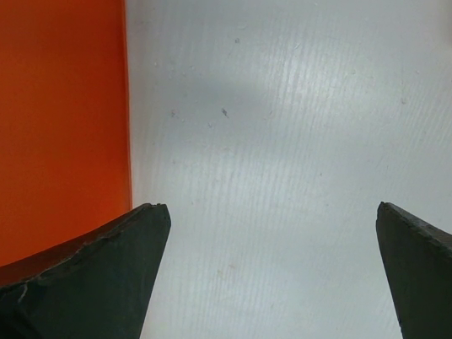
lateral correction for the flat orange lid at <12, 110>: left
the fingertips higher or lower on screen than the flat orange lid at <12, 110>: lower
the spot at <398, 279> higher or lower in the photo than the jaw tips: lower
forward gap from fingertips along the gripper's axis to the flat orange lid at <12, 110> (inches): 3.4
